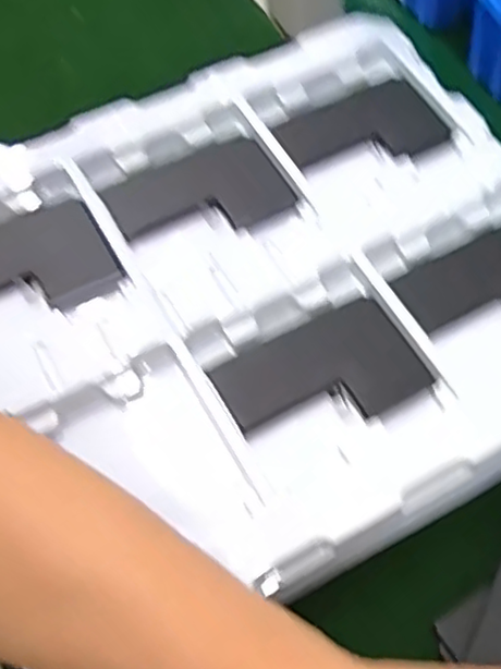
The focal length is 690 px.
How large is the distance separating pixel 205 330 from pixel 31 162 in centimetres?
14.1

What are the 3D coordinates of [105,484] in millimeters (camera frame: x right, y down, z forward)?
(-49, 55, 253)

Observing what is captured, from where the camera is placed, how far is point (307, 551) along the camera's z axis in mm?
272

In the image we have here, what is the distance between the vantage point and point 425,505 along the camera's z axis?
285mm

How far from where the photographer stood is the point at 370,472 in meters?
0.287

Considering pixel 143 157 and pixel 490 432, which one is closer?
pixel 490 432

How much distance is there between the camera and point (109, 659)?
21.4 centimetres

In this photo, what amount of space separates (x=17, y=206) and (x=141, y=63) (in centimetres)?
22.7

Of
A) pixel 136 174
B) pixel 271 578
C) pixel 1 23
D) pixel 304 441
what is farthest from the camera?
pixel 1 23

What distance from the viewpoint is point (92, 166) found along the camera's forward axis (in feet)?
1.354

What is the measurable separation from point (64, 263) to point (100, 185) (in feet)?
0.193

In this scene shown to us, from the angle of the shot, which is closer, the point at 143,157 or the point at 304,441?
the point at 304,441

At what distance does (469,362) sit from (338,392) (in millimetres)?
65

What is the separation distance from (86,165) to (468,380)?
23.5 cm

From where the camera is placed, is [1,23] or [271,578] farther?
[1,23]

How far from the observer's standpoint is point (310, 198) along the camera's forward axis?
387mm

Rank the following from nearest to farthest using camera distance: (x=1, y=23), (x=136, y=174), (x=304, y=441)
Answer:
(x=304, y=441), (x=136, y=174), (x=1, y=23)

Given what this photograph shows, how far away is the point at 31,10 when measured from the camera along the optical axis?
1.817 ft

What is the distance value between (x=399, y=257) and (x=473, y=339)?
0.060m

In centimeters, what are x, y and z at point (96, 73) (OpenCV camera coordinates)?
(-9.9, -17.5, 56.2)

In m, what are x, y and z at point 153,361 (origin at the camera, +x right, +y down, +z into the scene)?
(-0.042, 0.016, 0.340)

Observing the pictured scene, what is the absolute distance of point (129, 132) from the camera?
0.419m

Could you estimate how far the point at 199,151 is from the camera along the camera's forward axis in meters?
0.422
